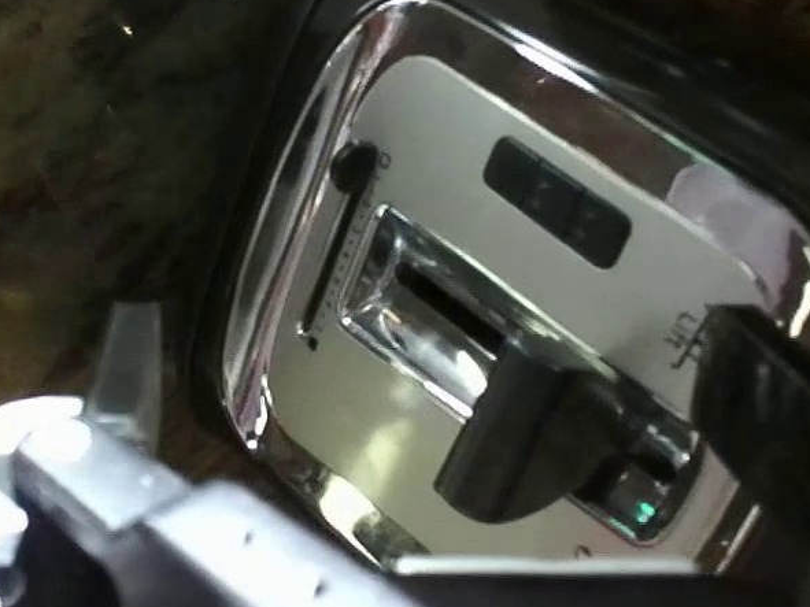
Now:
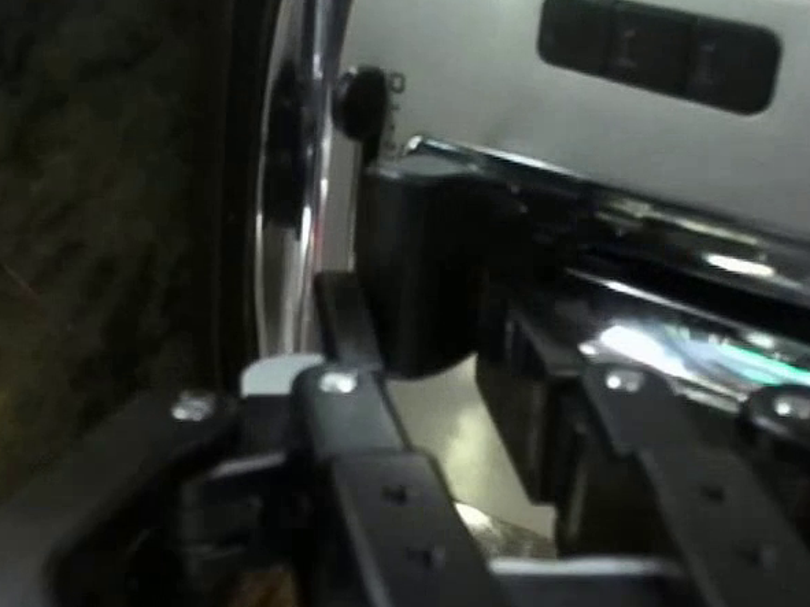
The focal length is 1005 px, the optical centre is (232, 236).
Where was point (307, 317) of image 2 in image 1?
[272, 310]
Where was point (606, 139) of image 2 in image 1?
[508, 252]
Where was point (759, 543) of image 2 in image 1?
on the gripper
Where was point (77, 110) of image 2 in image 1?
[147, 105]
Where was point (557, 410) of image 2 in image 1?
on the gripper
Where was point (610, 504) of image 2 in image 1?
on the gripper
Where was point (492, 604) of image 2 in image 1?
on the gripper
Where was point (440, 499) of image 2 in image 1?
on the gripper
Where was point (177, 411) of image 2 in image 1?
on the gripper
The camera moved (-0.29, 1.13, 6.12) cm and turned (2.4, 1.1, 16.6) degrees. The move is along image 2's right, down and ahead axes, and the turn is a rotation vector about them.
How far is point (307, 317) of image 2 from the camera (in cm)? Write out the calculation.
In image 1: (272, 310)
Lens distortion: small
Without the rotation = (272, 310) rotated by (-2.4, -1.1, -16.6) degrees = (279, 340)
Disparity in x = 279 - 307 = -28 px
Pixels from centre = 279 - 232 = 47 px
Depth = (focal length * move right - pixels from centre * move ahead) / disparity = (1005 * (-0.29) - 47 * 6.12) / (-28) = (-291.45 - 287.64) / (-28) = -579.09 / (-28) = 20.7 cm
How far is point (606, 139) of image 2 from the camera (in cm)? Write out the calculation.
In image 1: (508, 252)
Lens distortion: small
Without the rotation = (508, 252) rotated by (-2.4, -1.1, -16.6) degrees = (487, 217)
Disparity in x = 487 - 606 = -119 px
Pixels from centre = 487 - 232 = 255 px
Depth = (focal length * move right - pixels from centre * move ahead) / disparity = (1005 * (-0.29) - 255 * 6.12) / (-119) = (-291.45 - 1560.6) / (-119) = -1852.05 / (-119) = 15.6 cm
